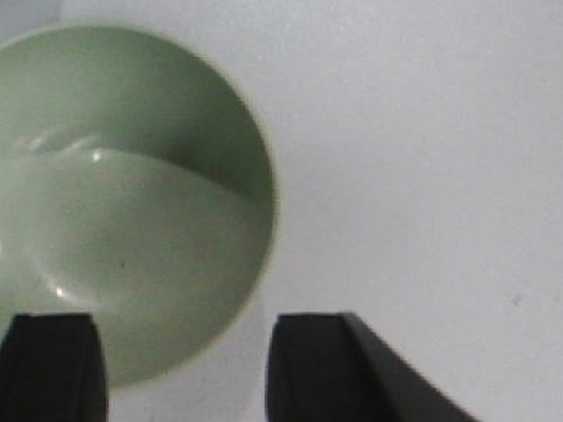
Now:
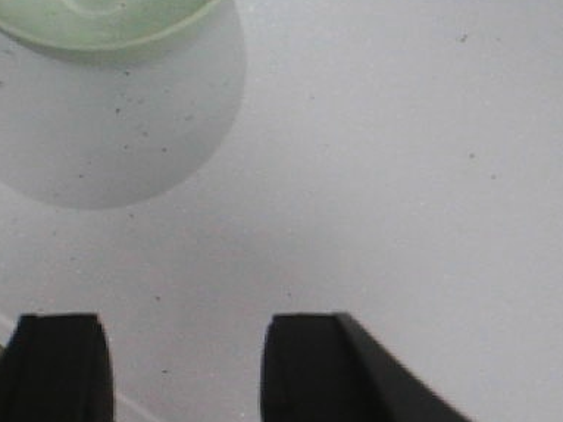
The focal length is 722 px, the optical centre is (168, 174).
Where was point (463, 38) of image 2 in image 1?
[513, 292]
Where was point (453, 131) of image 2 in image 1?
[504, 413]
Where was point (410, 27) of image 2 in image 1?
[450, 279]
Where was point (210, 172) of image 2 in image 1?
out of view
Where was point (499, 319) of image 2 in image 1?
out of view
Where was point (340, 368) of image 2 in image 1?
on the gripper
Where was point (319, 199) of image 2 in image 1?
out of view
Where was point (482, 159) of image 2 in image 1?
out of view
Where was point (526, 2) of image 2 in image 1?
out of view
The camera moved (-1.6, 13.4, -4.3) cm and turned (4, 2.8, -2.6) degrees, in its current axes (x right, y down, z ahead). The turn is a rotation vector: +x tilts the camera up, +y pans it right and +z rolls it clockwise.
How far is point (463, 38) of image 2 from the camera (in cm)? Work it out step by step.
Same point in image 1: (513, 292)
Lens distortion: small
Without the rotation = (513, 292) rotated by (-4, -2.8, 2.6) degrees = (469, 356)
Shift in y = 356 - 38 = 318 px
Pixels from centre = 356 - 174 = 182 px
Depth = (focal length * move down - pixels from centre * move ahead) / shift = (722 * 13.4 - 182 * (-4.3)) / 318 = (9674.8 - (-782.6)) / 318 = 10457.4 / 318 = 32.9 cm
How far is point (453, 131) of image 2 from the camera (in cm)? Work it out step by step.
Same point in image 1: (504, 413)
Lens distortion: small
Without the rotation = (504, 413) rotated by (-4, -2.8, 2.6) degrees = (458, 479)
Shift in y = 479 - 131 = 348 px
Pixels from centre = 479 - 174 = 305 px
Depth = (focal length * move down - pixels from centre * move ahead) / shift = (722 * 13.4 - 305 * (-4.3)) / 348 = (9674.8 - (-1311.5)) / 348 = 10986.3 / 348 = 31.6 cm
